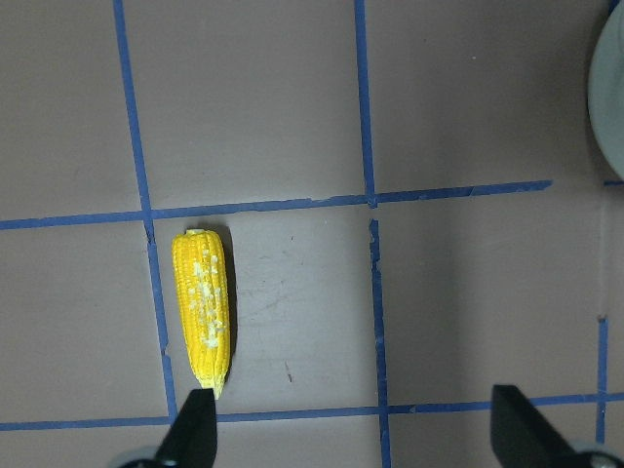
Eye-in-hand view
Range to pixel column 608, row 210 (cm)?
The camera is 46.5 centimetres from pixel column 608, row 210.
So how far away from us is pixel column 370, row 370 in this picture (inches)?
Its depth is about 19.8 inches.
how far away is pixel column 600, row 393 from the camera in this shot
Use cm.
Roughly 49.8 centimetres from the viewpoint.
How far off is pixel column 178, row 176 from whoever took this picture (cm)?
47.6 centimetres or so.
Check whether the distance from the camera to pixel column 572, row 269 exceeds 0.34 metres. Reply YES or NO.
YES.
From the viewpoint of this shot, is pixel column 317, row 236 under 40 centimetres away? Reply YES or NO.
NO.
